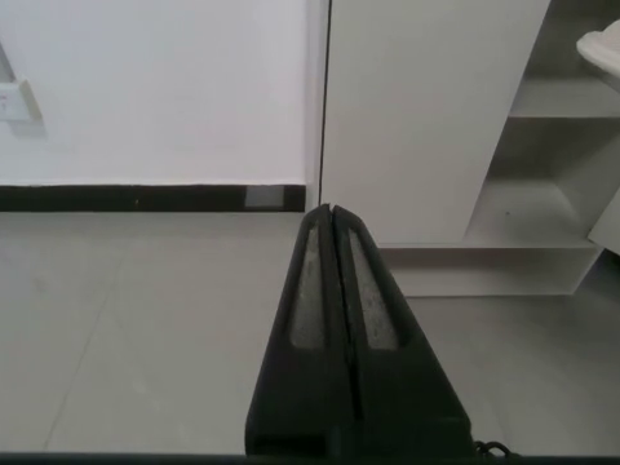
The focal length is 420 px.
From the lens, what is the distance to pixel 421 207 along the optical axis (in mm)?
632

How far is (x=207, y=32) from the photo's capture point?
692 millimetres

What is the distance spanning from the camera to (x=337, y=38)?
463mm

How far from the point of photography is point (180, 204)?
2.922 ft

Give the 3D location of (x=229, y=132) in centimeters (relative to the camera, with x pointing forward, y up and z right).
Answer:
(80.4, 19.2, -15.8)

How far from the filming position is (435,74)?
0.500 metres

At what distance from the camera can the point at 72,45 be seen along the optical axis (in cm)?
69.1

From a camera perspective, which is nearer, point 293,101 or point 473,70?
point 473,70

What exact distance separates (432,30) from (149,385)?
0.614m

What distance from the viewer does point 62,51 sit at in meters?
0.694

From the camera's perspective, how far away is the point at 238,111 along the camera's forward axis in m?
0.779

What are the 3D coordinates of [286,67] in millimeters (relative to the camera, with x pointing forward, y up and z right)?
(734, 287, -44)

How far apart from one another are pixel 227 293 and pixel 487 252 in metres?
0.499

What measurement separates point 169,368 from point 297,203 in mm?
423

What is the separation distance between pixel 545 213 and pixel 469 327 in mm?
236

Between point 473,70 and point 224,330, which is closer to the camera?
point 473,70

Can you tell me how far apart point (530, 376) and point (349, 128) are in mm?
493

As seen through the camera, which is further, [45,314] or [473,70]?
[45,314]

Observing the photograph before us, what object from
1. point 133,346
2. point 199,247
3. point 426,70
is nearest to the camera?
point 426,70

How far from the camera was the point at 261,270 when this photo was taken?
0.805m

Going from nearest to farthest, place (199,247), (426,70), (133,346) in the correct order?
(426,70), (133,346), (199,247)

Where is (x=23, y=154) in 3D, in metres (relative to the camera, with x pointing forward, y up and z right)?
(0.802, 0.154, -0.564)

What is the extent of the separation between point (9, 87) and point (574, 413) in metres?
1.053
